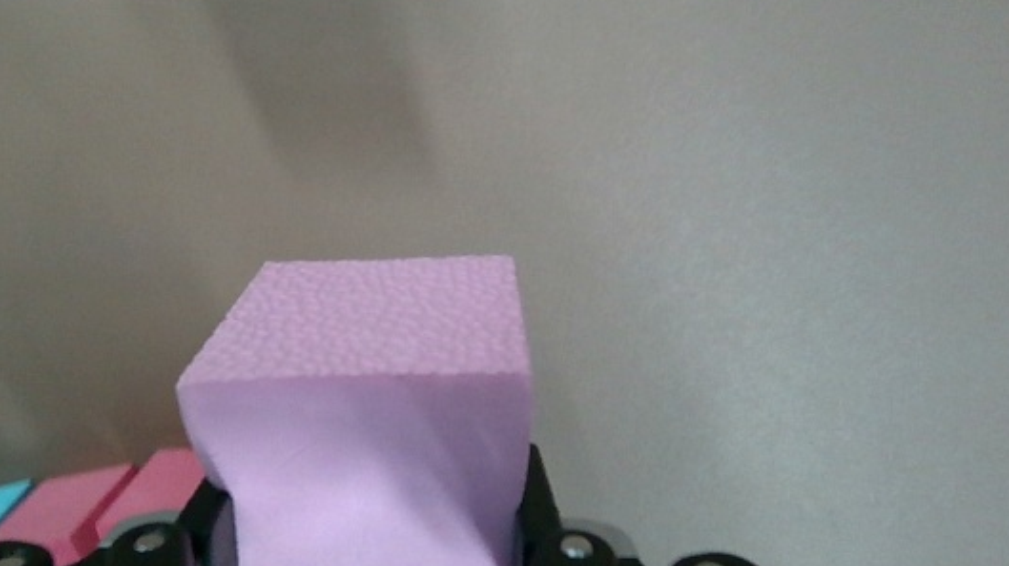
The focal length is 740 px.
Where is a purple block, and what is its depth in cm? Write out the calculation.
Pixel: (357, 401)
Edges: (205, 464), (525, 464)
Apparent span = 525 - 205 = 320 px
Physical span ≈ 5.6 cm
Distance = focal length · physical span / apparent span = 740 · 5.6 / 320 = 12.9 cm
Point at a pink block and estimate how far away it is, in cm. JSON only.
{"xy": [56, 515], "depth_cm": 36.4}
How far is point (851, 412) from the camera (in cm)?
32.5
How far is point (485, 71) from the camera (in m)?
0.30
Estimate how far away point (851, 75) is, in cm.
28.5
